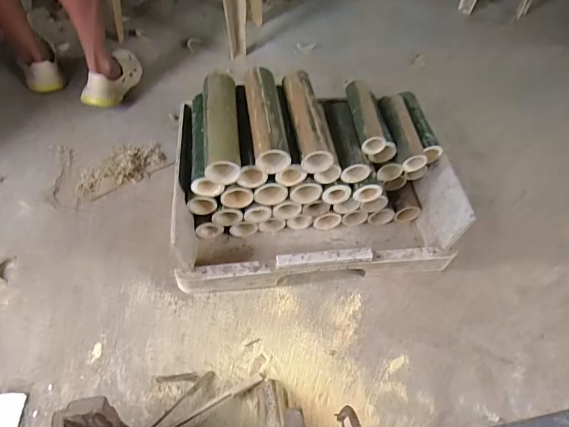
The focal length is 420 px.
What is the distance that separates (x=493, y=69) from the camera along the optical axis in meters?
1.570

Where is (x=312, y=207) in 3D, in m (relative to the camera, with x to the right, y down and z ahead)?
(0.062, -0.014, 0.933)

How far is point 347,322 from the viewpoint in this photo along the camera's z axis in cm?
87.6

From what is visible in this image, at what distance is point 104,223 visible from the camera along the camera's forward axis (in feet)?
3.230

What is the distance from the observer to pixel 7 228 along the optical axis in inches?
37.31

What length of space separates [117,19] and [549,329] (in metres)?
1.466

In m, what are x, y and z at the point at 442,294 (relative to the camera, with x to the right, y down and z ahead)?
(0.358, 0.183, 0.944)

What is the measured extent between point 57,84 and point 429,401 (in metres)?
1.221

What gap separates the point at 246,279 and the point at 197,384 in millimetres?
219

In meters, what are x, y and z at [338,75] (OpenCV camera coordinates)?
(0.175, -0.450, 1.364)

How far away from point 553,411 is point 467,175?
0.576m

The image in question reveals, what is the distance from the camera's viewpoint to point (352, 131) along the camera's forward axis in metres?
0.882

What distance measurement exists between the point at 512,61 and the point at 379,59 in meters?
0.559

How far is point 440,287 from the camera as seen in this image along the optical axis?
3.125ft

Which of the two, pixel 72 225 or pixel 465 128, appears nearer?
pixel 72 225

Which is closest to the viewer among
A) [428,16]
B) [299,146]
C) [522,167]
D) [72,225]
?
[299,146]

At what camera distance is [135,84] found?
1229 mm

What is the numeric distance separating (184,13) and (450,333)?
4.530 feet

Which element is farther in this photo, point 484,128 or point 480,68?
point 480,68

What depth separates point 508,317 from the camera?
0.940 meters

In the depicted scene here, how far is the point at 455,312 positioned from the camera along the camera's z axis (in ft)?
3.034

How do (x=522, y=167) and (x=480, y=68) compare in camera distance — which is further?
(x=480, y=68)

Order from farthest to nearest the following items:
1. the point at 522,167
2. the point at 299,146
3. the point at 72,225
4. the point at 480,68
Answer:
the point at 480,68, the point at 522,167, the point at 72,225, the point at 299,146
